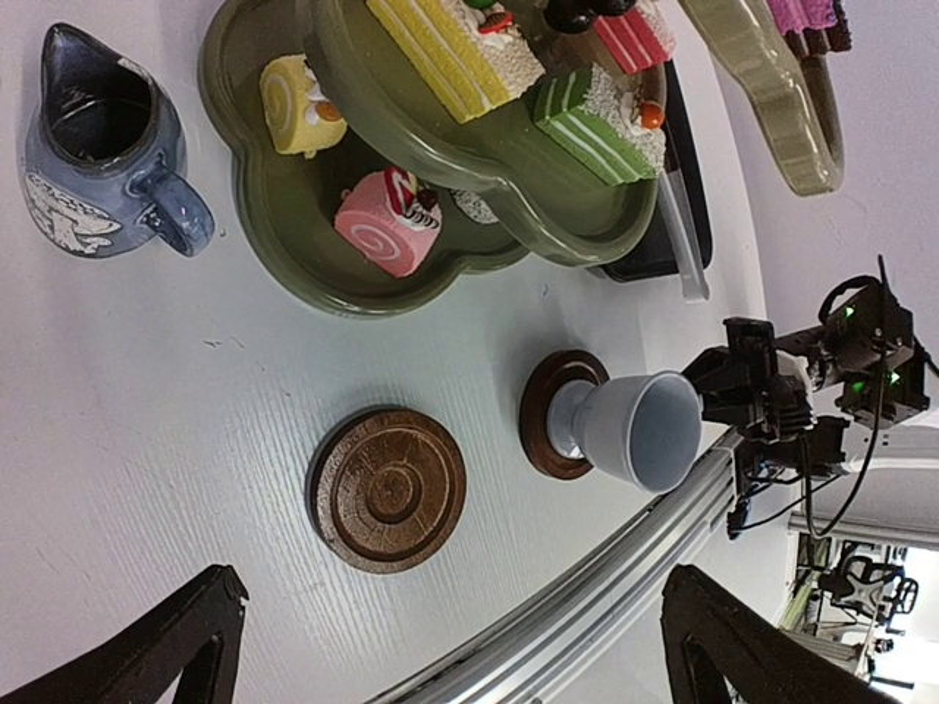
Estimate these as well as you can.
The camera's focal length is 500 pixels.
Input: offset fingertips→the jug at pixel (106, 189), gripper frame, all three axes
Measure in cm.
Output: left: 14.1 centimeters, up: 7.5 centimeters and forward: 11.1 centimeters
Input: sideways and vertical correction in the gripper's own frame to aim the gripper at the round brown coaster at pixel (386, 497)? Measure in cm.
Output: left: 4.4 centimeters and down: 13.3 centimeters
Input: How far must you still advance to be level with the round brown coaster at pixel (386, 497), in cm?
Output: about 17.5 centimeters
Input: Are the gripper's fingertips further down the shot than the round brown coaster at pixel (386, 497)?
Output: yes
